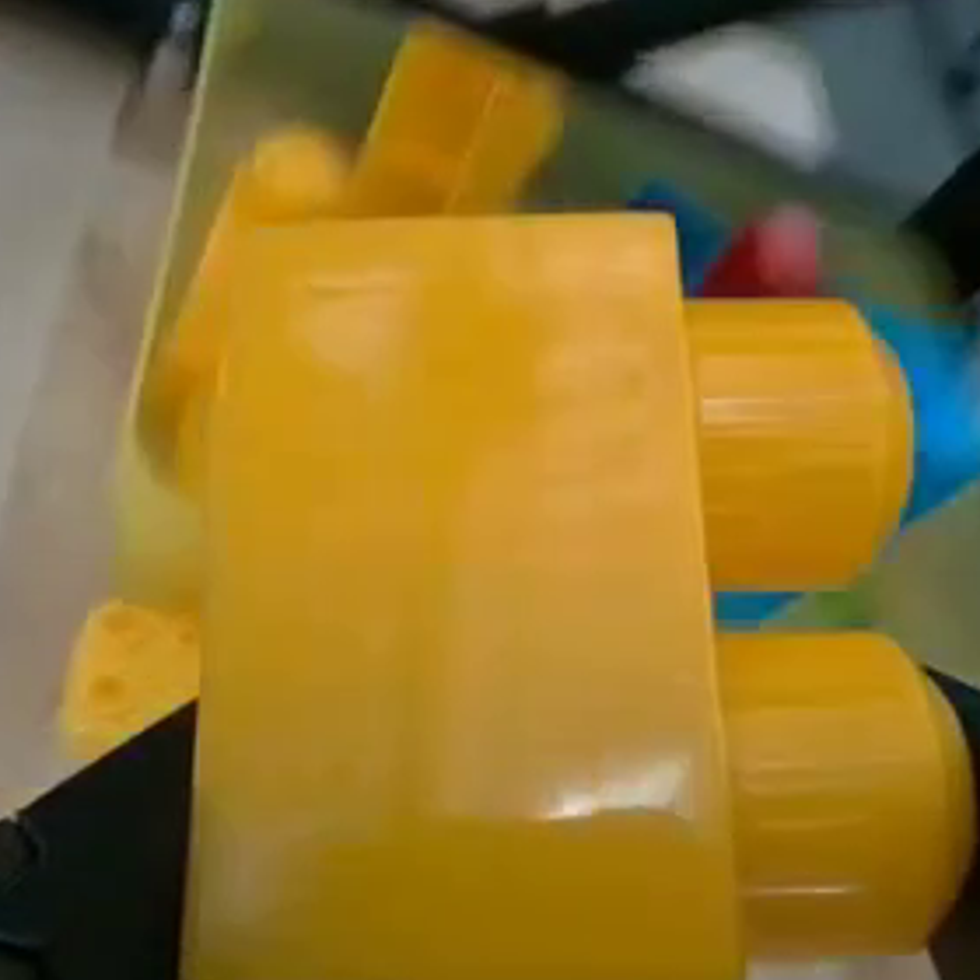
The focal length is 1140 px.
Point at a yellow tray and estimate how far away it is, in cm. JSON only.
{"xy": [306, 33], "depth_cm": 33.1}
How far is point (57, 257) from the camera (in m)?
0.316
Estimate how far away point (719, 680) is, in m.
0.089
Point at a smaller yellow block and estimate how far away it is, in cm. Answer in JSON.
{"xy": [467, 120], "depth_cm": 30.4}
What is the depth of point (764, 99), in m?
0.536
